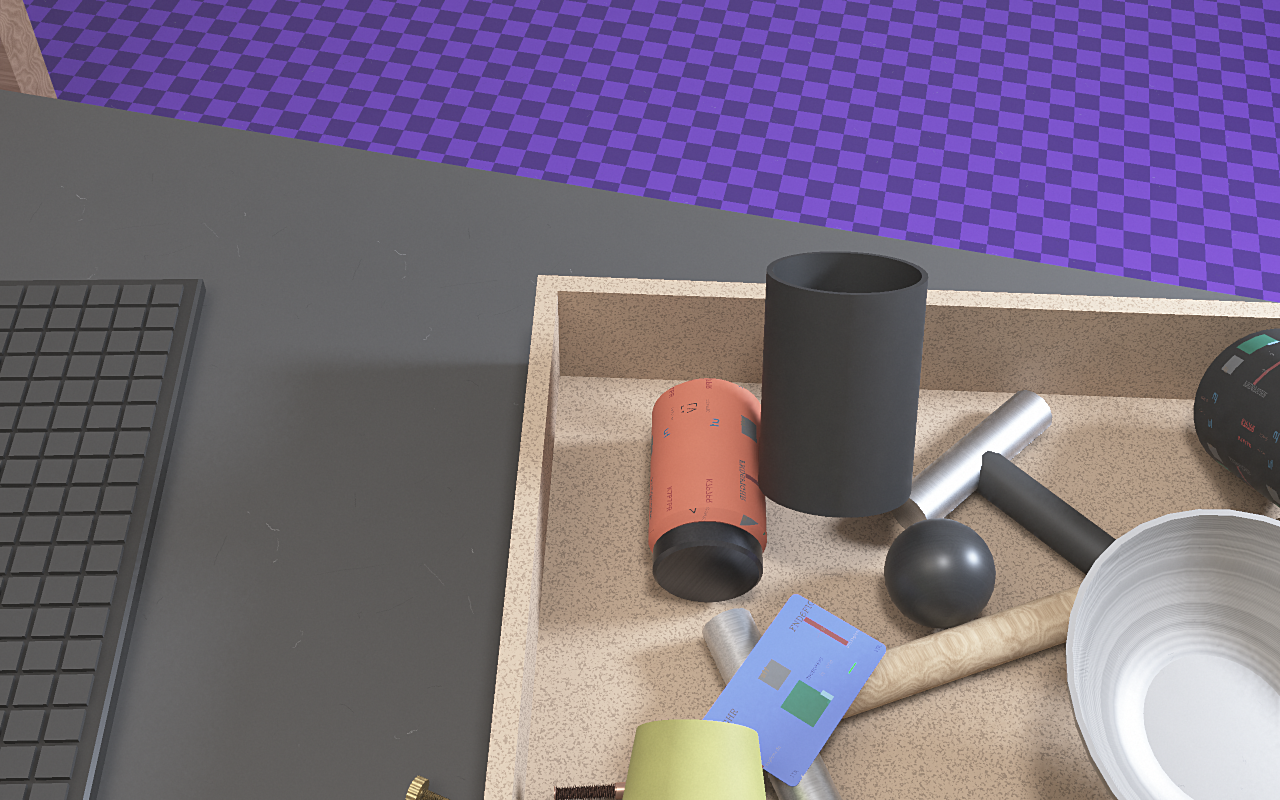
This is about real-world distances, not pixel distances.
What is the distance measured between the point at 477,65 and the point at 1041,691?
1563mm

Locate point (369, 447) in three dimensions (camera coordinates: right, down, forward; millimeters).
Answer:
(-154, 27, 829)

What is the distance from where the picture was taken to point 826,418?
69.8 cm

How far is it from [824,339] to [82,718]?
0.397 meters

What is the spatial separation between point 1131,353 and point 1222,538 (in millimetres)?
179

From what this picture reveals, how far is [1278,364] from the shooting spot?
2.489ft

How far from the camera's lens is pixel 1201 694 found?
0.670 metres

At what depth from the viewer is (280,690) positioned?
729 millimetres

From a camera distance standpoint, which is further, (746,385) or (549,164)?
(549,164)

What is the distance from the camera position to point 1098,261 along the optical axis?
187.2 cm

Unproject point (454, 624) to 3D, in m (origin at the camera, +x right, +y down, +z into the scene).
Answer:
(-0.096, 0.116, 0.756)

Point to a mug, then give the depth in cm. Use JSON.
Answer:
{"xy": [841, 382], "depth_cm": 69.1}

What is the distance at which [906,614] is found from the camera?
0.736 metres

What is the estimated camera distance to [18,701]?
70.3 centimetres

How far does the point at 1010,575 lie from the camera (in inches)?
30.74

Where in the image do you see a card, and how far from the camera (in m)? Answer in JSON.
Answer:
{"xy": [798, 685], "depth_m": 0.701}

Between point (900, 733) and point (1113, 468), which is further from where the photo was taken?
point (1113, 468)

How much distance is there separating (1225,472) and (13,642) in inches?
25.87

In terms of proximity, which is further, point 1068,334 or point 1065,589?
point 1068,334
